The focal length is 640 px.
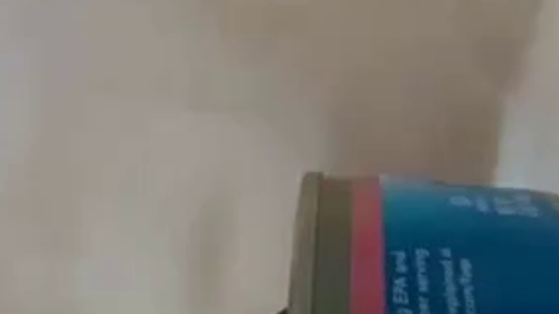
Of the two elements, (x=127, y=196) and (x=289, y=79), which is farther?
(x=127, y=196)

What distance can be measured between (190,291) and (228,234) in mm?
22

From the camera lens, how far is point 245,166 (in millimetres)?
158

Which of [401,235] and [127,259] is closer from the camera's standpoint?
[401,235]

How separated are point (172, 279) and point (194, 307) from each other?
1.0 cm

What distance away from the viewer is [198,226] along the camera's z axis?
0.549 feet

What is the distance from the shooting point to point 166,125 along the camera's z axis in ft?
0.51

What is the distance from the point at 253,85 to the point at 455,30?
1.81 inches

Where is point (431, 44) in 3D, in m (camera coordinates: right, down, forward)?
(0.033, -0.024, 0.137)

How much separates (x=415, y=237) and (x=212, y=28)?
0.268 feet

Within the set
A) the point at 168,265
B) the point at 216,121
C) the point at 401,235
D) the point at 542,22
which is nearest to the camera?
the point at 401,235

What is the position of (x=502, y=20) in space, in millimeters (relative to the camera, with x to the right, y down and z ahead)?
(47, -29, 132)

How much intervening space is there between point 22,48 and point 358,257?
0.345 ft

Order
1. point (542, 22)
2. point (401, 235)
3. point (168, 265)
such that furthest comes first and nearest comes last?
point (168, 265)
point (542, 22)
point (401, 235)

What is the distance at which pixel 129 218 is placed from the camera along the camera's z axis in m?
0.17

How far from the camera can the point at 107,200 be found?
0.549 feet

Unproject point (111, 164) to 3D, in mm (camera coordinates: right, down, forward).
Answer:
(-39, 2, 163)

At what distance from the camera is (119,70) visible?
0.497 ft

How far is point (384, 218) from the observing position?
8.1 cm

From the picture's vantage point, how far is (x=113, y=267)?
0.18 meters

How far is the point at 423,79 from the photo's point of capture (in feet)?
0.46

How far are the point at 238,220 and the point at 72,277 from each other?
4.9 cm
